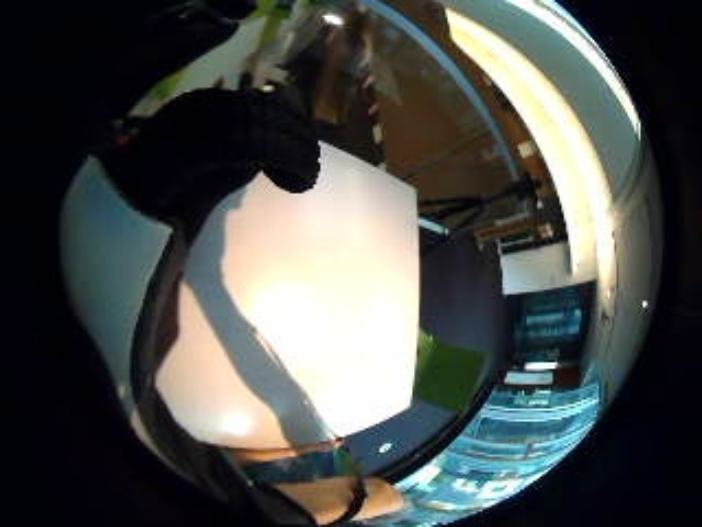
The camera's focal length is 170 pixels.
| point 347,389 distance from viewpoint | 325 millimeters |
